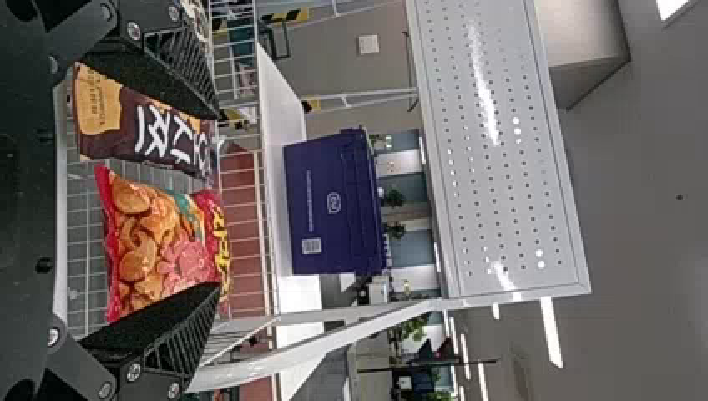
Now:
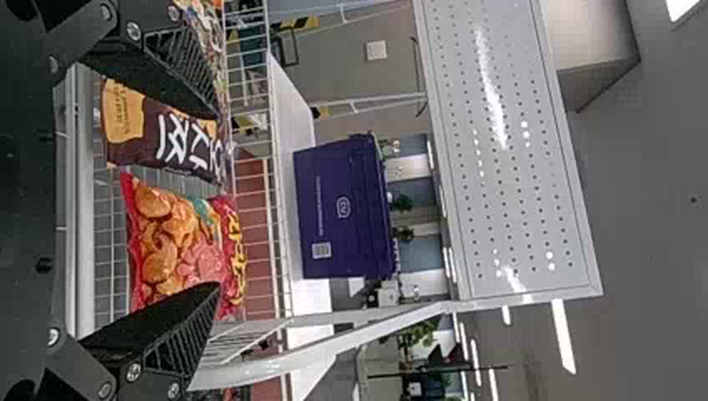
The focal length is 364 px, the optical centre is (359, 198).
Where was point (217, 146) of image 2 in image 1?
[201, 139]
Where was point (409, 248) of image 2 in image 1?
[401, 243]
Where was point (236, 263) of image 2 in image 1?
[220, 260]
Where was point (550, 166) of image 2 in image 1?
[541, 163]
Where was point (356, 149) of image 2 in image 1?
[347, 144]
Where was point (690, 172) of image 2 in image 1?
[677, 170]
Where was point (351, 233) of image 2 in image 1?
[342, 228]
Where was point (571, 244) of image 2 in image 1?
[561, 242]
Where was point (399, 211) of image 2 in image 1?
[391, 206]
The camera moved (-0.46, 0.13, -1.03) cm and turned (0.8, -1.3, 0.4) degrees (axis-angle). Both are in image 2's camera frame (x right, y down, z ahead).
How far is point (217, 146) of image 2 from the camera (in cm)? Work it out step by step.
In image 1: (201, 139)
Lens distortion: small
With the camera's turn undone = (201, 139) rotated by (-0.8, 1.3, -0.4) degrees = (211, 146)
Shift in x = 211 - 217 = -6 px, too small to triangulate
Depth: about 48.7 cm
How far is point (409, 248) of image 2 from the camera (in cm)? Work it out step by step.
In image 1: (401, 243)
Lens distortion: small
With the camera's turn undone = (401, 243) rotated by (-0.8, 1.3, -0.4) degrees = (410, 248)
Shift in x = 410 - 409 = 1 px, too small to triangulate
Depth: about 1057.3 cm
